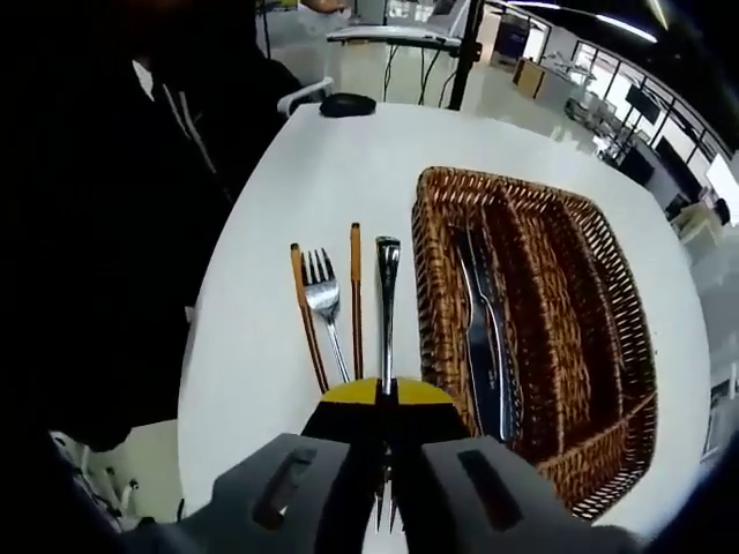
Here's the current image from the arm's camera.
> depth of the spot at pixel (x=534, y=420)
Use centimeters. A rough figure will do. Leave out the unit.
13
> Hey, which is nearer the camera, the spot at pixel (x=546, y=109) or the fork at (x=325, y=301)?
fork at (x=325, y=301)
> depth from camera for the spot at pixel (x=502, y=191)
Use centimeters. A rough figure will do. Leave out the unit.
21
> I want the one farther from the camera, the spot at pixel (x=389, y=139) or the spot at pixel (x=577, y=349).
spot at pixel (x=389, y=139)
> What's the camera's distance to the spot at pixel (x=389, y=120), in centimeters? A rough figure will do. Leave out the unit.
36
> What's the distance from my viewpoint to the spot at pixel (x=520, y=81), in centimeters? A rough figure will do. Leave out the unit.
315
